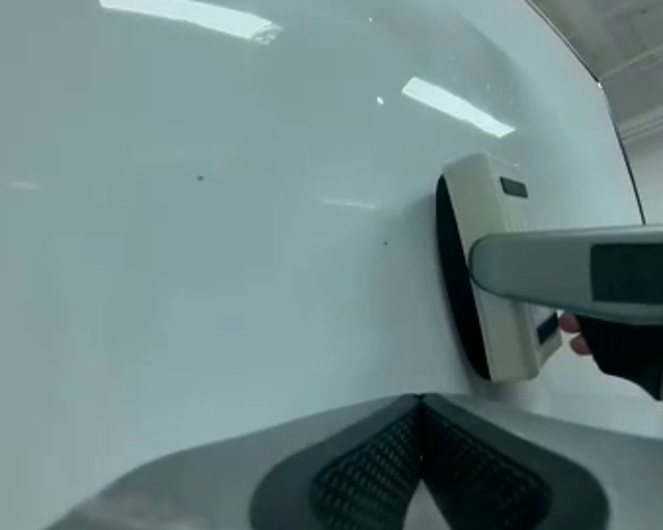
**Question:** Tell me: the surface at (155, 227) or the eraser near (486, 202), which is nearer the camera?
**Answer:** the surface at (155, 227)

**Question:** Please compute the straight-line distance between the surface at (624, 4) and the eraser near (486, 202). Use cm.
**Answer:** approx. 327.8 centimeters

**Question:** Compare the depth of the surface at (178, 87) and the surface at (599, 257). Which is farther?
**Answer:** the surface at (178, 87)

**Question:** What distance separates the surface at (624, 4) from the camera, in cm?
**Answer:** approx. 112.0 centimeters

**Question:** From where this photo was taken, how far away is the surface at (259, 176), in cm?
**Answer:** approx. 12.9 centimeters

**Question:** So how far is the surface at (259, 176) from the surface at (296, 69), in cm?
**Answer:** approx. 6.8 centimeters

